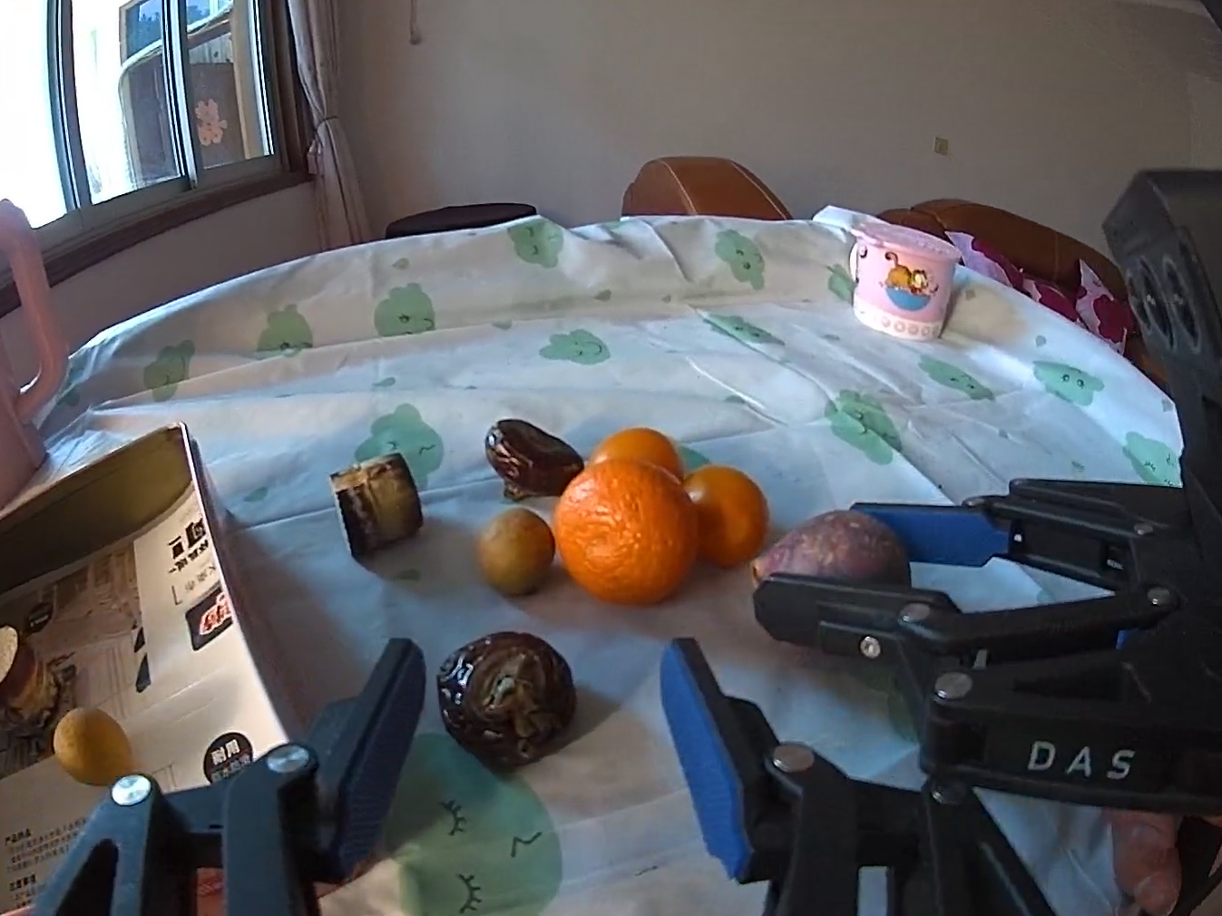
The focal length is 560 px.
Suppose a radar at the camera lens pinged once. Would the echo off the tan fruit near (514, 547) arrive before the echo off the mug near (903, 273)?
yes
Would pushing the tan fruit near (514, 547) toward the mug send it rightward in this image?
yes
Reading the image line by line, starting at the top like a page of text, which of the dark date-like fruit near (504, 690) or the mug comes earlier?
the mug
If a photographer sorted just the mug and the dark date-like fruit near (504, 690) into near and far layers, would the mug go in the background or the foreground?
the background
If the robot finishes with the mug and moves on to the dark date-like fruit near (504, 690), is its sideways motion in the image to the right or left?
left
